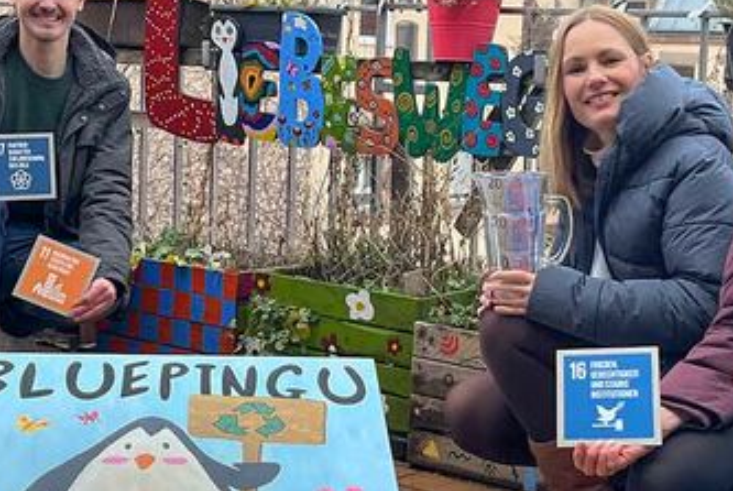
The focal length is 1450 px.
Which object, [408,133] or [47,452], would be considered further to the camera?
[408,133]

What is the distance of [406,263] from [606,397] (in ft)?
5.80

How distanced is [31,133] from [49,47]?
232 millimetres

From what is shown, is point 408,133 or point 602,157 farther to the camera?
point 408,133

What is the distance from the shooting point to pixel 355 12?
5.30 m

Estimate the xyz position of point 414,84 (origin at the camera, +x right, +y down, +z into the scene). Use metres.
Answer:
(0.14, -0.45, 4.10)

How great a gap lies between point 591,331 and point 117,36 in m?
2.78

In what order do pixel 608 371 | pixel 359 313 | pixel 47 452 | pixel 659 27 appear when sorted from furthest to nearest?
1. pixel 659 27
2. pixel 359 313
3. pixel 47 452
4. pixel 608 371

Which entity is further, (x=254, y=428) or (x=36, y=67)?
(x=36, y=67)

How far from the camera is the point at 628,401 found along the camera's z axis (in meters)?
2.32

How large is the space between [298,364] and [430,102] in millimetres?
1212

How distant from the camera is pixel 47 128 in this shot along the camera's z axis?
3859 mm

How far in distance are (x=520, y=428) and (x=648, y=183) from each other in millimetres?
582

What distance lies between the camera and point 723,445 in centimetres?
235

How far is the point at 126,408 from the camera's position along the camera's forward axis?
2.84 metres

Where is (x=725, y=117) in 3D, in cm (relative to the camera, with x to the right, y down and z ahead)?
(72, -25, 288)

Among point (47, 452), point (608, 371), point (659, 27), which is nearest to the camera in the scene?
point (608, 371)

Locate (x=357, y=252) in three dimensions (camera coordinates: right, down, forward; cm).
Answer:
(-2, 2, 415)

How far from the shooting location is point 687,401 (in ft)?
7.99

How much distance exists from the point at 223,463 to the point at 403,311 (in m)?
1.03

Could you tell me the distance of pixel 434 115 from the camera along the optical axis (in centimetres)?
401

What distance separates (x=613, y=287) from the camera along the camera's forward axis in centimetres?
272

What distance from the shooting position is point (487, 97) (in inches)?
153
